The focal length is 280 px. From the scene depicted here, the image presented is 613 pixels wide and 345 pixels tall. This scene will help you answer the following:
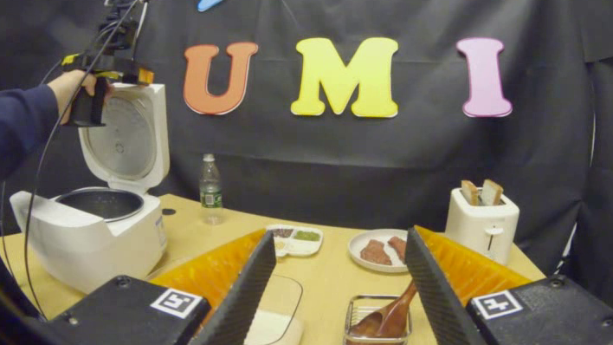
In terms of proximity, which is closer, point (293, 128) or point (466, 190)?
point (466, 190)

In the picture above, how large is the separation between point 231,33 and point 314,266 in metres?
0.955

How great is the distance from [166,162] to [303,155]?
491 millimetres

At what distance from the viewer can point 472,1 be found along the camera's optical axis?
0.671m

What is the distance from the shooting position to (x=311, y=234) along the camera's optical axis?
0.738 m

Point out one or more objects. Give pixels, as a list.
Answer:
- chopstick holder (376,335)

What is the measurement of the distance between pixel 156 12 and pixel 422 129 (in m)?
1.336

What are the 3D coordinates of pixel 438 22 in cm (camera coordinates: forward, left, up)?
(73.2, -44.4, 56.6)

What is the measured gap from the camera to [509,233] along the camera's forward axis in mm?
432

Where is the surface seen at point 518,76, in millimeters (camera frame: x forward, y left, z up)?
(668, -698, 329)

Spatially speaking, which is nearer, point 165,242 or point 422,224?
point 165,242

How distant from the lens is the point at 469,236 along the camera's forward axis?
46.9 cm

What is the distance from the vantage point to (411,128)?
816 millimetres

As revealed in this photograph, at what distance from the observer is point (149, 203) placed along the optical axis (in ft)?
1.658

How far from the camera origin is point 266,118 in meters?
0.940

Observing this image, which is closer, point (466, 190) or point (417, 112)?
point (466, 190)

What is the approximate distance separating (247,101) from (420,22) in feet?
2.267

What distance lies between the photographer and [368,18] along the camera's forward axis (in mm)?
805
